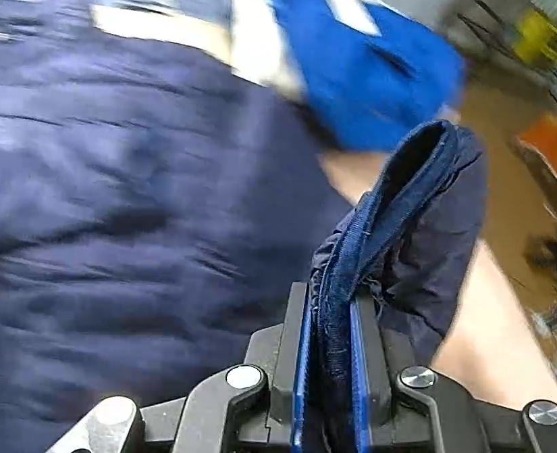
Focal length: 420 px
Checking: how far is the blue garment @ 360,68 from my camera right now, in centimeters? No need to be exact. Just the number. 48
Checking: how far is the spot at pixel 499,201 from my camera right now, in centimeters? No need to be exact. Just the number. 133
Checking: how far is the spot at pixel 138,65 from my camera right now, in centimeters? No need to be exact. Just the number. 45
Checking: how far is the spot at pixel 499,149 from my camera right now, in centimeters? No need to be exact. Just the number. 161
Checking: how far is the spot at pixel 543,278 from my camera right now, in centimeters? No need to be exact. Just the number. 117
Checking: how far is the spot at pixel 317,103 from my camera right now, in centimeters? No need to be exact. Just the number. 46
